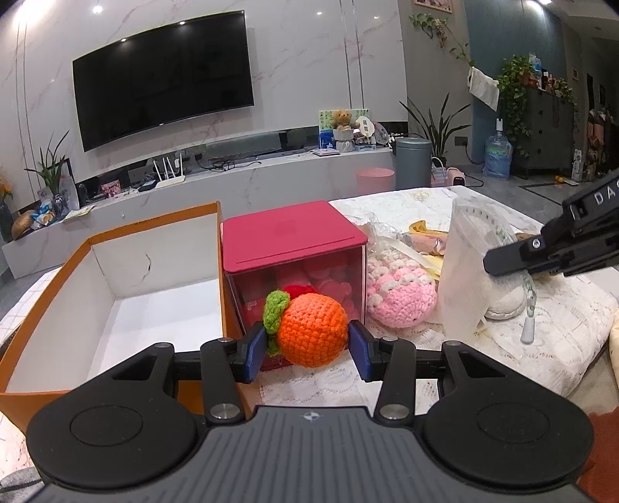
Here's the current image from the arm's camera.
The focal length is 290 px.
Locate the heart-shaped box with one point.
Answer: I'd need a view that shows the heart-shaped box, and this one doesn't.
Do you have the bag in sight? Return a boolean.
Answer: true
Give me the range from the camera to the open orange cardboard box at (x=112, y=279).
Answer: ~369 mm
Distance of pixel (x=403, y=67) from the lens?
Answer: ~1806 mm
